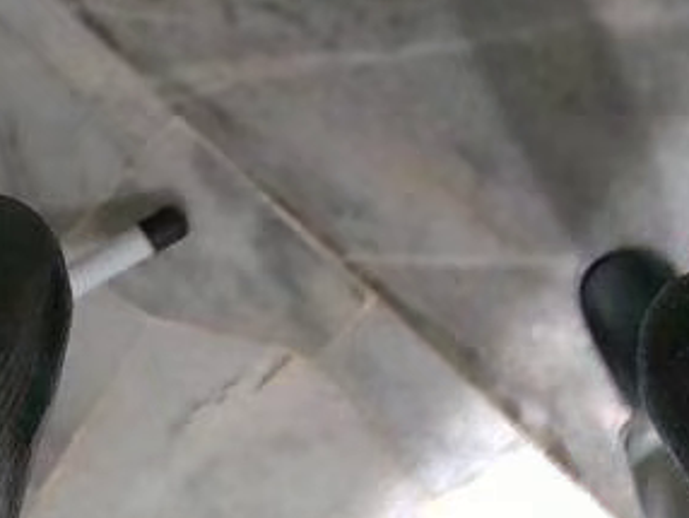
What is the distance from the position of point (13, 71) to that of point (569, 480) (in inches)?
19.41

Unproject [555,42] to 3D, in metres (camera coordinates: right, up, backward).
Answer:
(0.139, 0.143, -0.649)

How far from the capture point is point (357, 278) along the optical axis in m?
0.69

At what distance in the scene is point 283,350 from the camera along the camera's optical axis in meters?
0.70

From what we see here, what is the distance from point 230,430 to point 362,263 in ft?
0.52

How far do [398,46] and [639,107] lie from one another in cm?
16.3

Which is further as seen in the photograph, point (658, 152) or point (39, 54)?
point (39, 54)

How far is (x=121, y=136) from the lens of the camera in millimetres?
705

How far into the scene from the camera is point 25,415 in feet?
0.30

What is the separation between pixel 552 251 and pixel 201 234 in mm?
246

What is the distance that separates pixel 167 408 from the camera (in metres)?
0.72

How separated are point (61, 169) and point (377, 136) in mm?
236

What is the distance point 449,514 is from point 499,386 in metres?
0.10

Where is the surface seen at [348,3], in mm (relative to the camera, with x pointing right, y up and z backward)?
(2, 175, -668)

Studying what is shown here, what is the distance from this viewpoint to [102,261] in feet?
2.25

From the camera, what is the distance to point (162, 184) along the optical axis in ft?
2.31

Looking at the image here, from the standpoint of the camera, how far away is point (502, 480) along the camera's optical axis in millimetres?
682

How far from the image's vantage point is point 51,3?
0.70 metres

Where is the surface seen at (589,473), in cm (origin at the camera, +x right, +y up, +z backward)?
(16.4, -14.4, -67.1)
